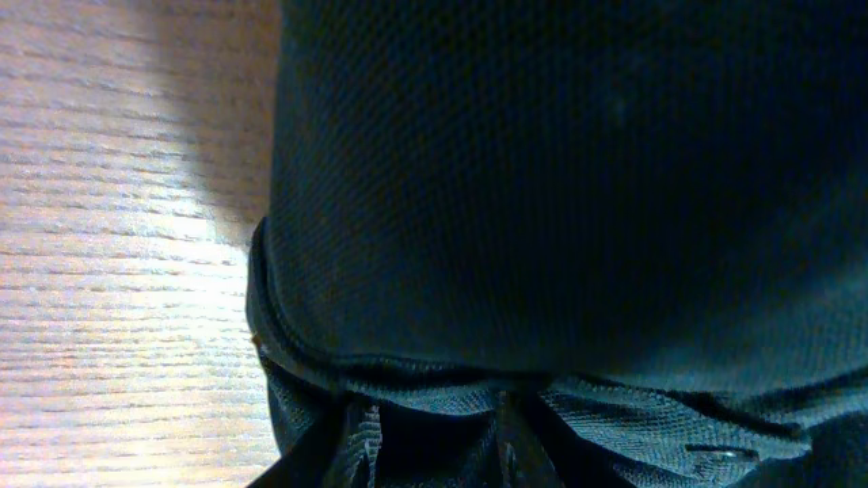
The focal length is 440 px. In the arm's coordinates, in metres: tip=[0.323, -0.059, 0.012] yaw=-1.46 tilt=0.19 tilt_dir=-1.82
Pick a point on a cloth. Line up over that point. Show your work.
Cloth: pixel (562, 232)
Where the gripper would land: (432, 400)
Offset right in the image ≈ 0.019 m
Offset up in the image ≈ 0.043 m
Image right, in the arm's axes = (cos(yaw), sin(yaw)) = (cos(-1.46), sin(-1.46)) = (0.111, -0.994)
Image up, in the arm's axes = (-sin(yaw), cos(yaw)) = (0.994, 0.111)
Move = offset right × image right + offset up × image up = 0.019 × (0.111, -0.994) + 0.043 × (0.994, 0.111) = (0.045, -0.014) m
New position = tip + move = (0.323, -0.059) + (0.045, -0.014) = (0.368, -0.073) m
Distance to move = √(0.045² + (-0.014)²) = 0.047 m
Already lined up (within 0.02 m)? 0.047 ≥ 0.02, so no
